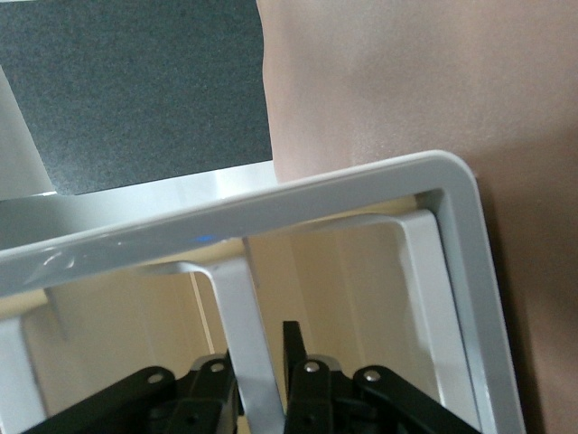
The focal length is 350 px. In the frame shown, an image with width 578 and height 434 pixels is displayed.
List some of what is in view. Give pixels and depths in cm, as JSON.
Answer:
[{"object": "white drawer handle", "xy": [248, 353], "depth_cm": 11.1}]

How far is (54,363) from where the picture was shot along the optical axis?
4.32 inches

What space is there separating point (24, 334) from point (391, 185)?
0.118m

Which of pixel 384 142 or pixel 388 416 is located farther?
pixel 384 142

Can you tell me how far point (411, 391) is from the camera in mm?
104

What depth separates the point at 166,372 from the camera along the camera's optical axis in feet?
0.376

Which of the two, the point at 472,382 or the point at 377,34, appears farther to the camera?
the point at 377,34

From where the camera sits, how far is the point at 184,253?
10.5cm

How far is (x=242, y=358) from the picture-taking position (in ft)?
0.364

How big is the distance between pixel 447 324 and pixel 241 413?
78 millimetres

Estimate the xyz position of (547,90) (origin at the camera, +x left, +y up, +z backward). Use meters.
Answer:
(-0.070, 0.036, -0.095)

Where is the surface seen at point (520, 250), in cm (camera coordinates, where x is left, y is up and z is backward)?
(-7.6, -1.0, -11.6)

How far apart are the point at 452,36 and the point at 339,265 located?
13.9 cm

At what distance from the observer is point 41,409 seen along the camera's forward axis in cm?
10.1

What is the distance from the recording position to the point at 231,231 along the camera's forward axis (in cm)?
10.0

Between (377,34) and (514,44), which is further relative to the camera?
(377,34)

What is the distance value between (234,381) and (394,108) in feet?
0.471

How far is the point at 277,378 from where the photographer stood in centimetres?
12.8
